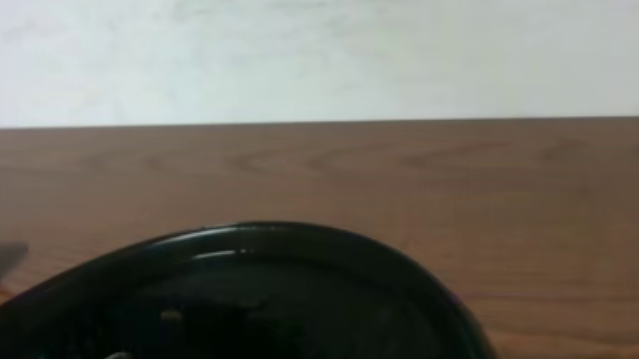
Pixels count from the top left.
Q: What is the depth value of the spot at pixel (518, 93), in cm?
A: Somewhere near 57.2 cm.
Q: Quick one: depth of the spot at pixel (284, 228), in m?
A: Around 0.430 m.
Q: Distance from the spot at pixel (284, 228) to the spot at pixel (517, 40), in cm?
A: I'd say 31.9 cm.
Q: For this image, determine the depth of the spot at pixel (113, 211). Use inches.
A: Approximately 21.7 in.
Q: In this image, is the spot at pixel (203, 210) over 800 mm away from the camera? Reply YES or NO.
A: NO
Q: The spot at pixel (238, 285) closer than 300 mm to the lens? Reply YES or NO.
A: NO
